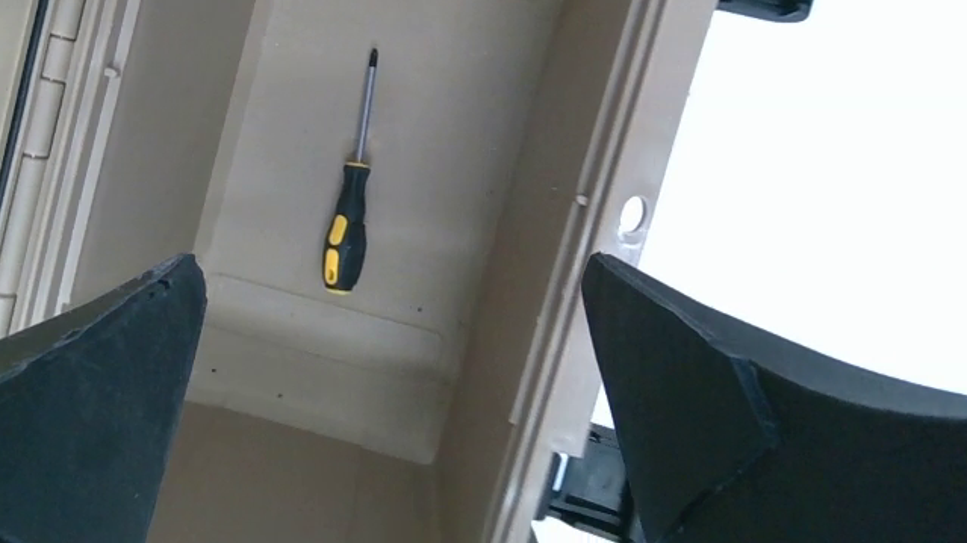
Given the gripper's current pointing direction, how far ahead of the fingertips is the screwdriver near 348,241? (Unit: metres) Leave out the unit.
0.156
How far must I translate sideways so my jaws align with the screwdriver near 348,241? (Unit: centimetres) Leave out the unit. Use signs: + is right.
-3.1
